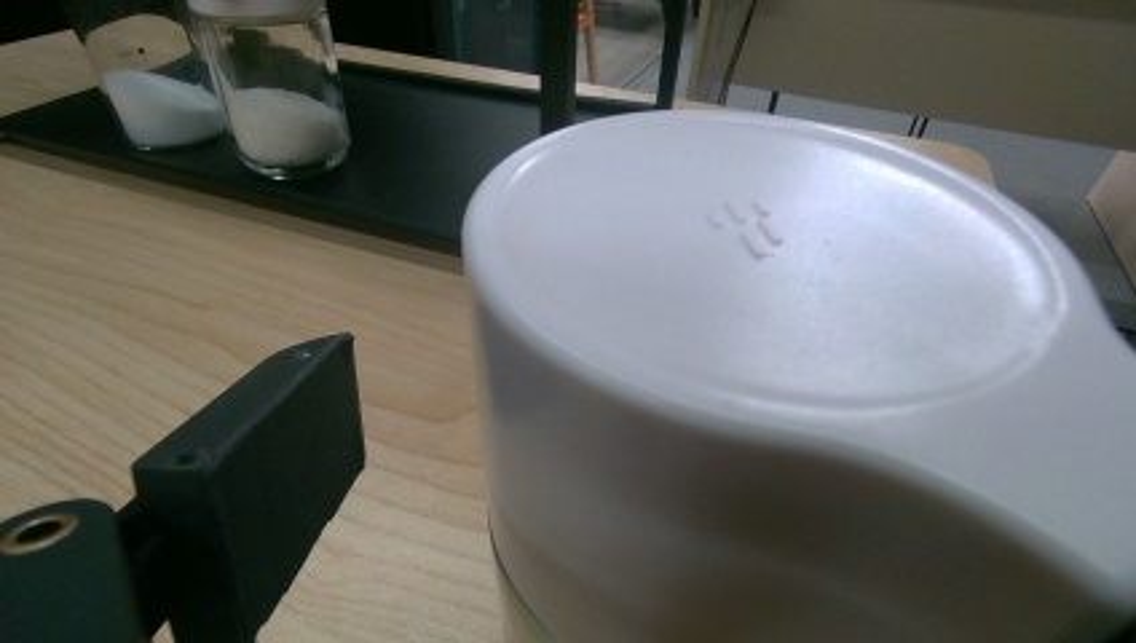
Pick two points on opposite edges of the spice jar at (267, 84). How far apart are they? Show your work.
Real span ≈ 5.4 cm
Edges: (221, 93), (335, 73)
Span in pixels = √((335 − 221)² + (93 − 73)²) = 116 px
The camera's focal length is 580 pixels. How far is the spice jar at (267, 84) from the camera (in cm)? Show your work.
Depth = focal length × real span / span in pixels = 580 × 5.4 / 116 = 27.0 cm
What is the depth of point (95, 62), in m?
0.31
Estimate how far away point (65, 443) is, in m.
0.19
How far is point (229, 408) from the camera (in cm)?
7.0
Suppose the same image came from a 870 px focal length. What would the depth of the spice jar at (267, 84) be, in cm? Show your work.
Depth = focal length × real span / span in pixels = 870 × 5.4 / 116 = 40.5 cm
